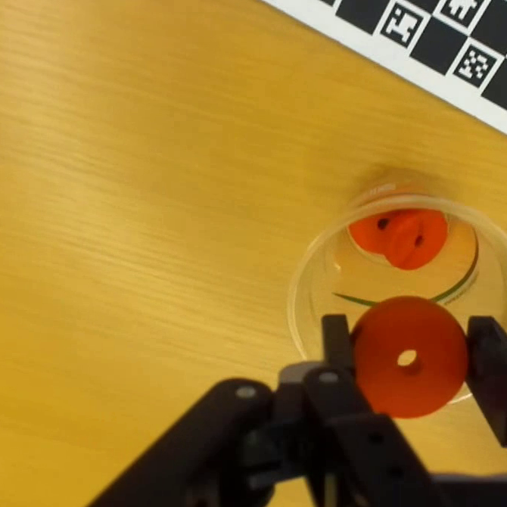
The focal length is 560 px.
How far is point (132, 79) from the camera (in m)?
0.289
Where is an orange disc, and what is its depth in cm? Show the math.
Location: (406, 326)
Edges: (404, 297), (418, 416)
Size in pixels = √((418 − 404)² + (416 − 297)²) = 120 px
Physical size ≈ 3.6 cm
Distance = focal length × physical size ÷ size in pixels = 560 × 3.6 ÷ 120 = 16.8 cm
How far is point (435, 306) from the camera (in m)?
0.166
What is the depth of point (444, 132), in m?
0.287
